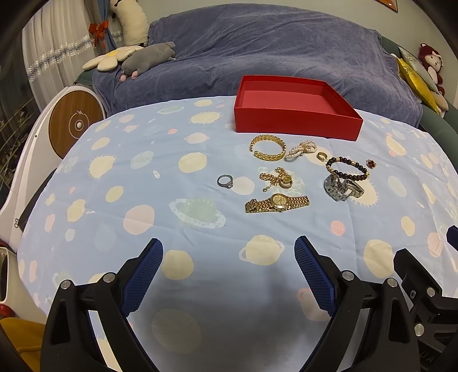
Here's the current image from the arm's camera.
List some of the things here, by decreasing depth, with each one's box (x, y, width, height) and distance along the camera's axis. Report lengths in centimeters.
- gray plush toy: [120, 42, 55, 40]; 81.4 cm
- red box: [234, 75, 129, 66]; 38.2 cm
- pearl bracelet: [285, 140, 32, 20]; 25.9 cm
- gold ring: [316, 152, 12, 10]; 25.4 cm
- gold bangle: [250, 134, 36, 27]; 25.3 cm
- gold chain bracelet: [259, 167, 34, 25]; 22.4 cm
- gold ring: [279, 179, 14, 10]; 22.3 cm
- black bead bracelet: [326, 157, 43, 24]; 21.8 cm
- silver wristwatch: [323, 173, 41, 28]; 20.5 cm
- gold wristwatch: [245, 193, 64, 20]; 20.0 cm

